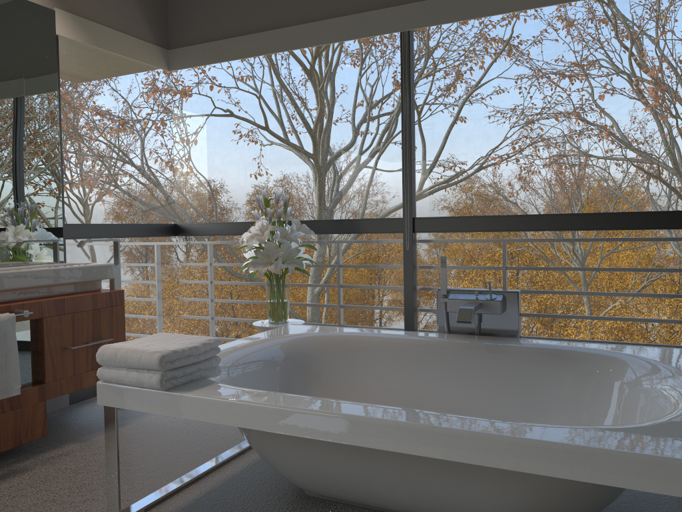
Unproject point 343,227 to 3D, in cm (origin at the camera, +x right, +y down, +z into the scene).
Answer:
(1, -15, 375)

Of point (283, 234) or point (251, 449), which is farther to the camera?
point (283, 234)

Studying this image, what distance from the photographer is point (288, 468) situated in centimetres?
211

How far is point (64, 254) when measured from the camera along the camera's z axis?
349 centimetres

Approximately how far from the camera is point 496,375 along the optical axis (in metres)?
2.57

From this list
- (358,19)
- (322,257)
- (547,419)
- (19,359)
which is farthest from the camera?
(322,257)

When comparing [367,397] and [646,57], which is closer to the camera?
[367,397]

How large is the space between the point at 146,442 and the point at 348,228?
5.57 feet

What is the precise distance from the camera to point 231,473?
98.1 inches

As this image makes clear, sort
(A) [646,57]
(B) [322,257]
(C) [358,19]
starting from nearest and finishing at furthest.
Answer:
(C) [358,19] < (A) [646,57] < (B) [322,257]

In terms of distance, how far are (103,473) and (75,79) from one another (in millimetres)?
8111

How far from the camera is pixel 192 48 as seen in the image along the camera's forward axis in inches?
164

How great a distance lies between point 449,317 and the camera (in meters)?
2.92

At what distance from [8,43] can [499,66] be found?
12.6 ft

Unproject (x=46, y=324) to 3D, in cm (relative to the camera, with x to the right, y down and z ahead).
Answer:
(-141, 36, 284)

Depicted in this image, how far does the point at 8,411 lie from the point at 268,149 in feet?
13.5

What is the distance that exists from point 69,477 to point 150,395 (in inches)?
34.0

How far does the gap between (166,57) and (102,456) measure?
2.79 metres

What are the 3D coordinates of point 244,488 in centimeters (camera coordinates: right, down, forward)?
(-39, 95, 235)

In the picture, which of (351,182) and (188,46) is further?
(351,182)

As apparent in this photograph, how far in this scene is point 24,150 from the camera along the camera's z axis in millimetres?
3222

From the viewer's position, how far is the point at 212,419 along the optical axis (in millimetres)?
1857

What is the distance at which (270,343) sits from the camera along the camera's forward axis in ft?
9.14
